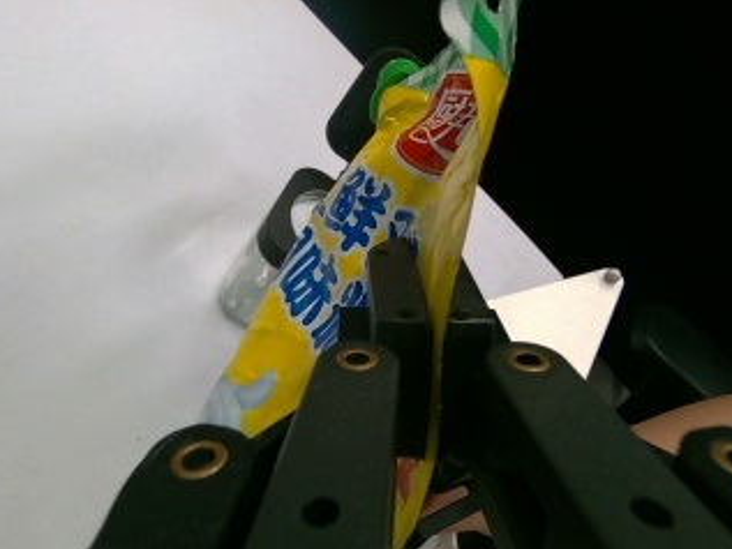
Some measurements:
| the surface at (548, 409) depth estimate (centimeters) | 6.5 |
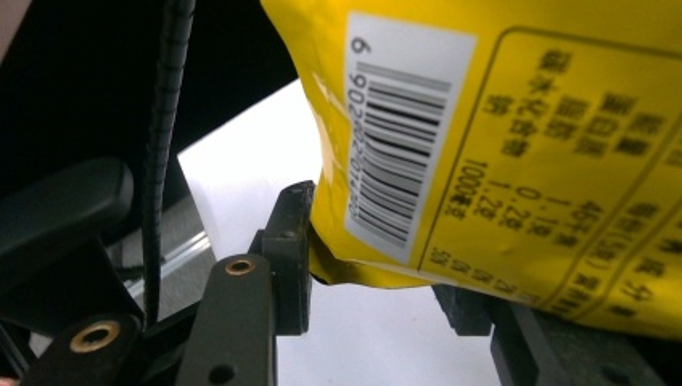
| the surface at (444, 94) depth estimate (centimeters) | 4.4 |
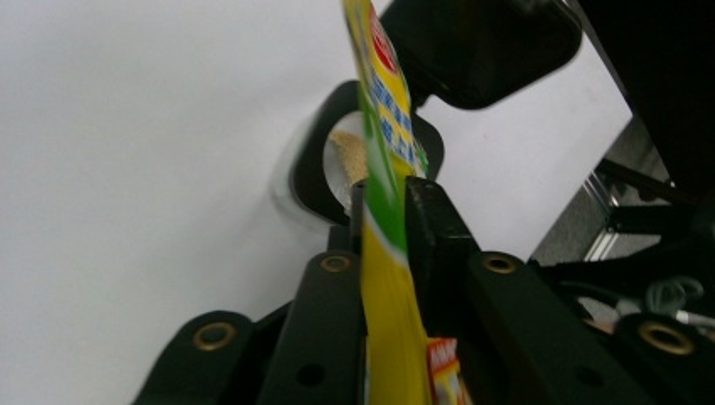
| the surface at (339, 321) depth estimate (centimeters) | 6.1 |
